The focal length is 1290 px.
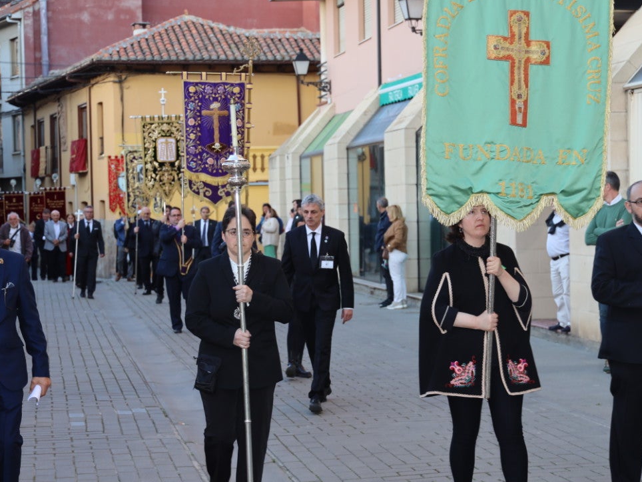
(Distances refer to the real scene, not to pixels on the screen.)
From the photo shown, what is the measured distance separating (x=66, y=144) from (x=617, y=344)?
4203cm

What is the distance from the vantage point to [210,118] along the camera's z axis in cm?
2447

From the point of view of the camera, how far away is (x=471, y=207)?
22.4ft

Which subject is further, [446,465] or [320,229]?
[320,229]

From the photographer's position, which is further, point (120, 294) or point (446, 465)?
point (120, 294)

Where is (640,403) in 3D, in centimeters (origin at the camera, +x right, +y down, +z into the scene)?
(175, 89, 704)

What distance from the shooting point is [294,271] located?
11701 mm

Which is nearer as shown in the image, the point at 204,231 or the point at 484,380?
the point at 484,380

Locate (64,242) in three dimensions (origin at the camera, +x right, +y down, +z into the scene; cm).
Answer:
(-674, 3, 3434)

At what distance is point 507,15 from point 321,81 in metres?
24.1

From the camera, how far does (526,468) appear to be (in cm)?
633

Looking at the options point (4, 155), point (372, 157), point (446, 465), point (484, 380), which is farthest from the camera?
point (4, 155)

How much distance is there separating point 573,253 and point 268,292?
824 cm

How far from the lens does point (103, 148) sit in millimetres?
42837

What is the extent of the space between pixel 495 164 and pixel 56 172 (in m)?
43.0

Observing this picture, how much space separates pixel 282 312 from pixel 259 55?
35789mm

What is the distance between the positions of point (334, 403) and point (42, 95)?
4061cm

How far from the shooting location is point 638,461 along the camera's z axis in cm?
698

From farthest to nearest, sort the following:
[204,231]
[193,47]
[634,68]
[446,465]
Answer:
[193,47], [204,231], [634,68], [446,465]

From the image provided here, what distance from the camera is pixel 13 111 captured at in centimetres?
5443

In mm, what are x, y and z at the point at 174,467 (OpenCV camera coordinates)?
(-955, 1470, 8493)

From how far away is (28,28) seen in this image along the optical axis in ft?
164

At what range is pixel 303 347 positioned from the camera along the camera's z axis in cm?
1258
